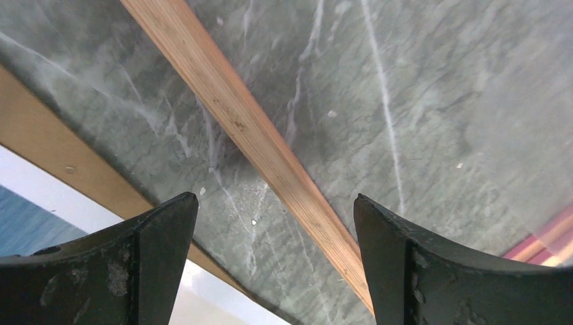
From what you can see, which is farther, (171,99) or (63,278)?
(171,99)

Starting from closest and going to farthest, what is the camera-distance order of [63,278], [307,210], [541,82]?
[63,278] → [307,210] → [541,82]

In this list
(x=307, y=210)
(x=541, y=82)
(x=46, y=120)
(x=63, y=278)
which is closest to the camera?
(x=63, y=278)

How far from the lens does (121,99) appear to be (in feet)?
0.45

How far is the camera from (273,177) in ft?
0.51

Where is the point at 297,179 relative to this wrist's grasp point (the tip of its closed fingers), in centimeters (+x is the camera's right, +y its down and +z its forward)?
(1.3, -0.9, 1.1)

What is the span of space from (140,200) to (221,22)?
0.325ft

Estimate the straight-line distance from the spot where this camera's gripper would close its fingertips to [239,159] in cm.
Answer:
3.0

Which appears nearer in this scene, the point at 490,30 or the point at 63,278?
the point at 63,278

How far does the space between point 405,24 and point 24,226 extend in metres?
0.22

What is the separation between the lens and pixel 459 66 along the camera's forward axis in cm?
17.7

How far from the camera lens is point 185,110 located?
145mm

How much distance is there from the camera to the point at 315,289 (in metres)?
0.21

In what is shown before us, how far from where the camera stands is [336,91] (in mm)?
162

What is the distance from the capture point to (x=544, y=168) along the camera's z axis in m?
0.23

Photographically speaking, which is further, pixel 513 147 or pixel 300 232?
pixel 513 147

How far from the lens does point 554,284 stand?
0.138ft

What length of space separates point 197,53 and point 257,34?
34 mm

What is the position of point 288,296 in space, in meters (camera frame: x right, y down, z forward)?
(0.002, 0.094, 0.206)

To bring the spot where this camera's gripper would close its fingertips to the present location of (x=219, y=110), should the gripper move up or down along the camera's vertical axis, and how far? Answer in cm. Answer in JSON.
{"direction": "up", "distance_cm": 4.3}

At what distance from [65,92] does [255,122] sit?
3.36 inches

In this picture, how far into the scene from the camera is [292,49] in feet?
0.49

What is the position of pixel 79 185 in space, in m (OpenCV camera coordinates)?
(-0.100, 0.010, 0.140)

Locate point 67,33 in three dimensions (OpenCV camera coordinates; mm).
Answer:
(-92, -55, 121)

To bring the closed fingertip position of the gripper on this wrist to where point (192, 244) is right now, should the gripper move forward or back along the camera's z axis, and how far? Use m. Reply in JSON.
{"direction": "forward", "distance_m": 0.021}
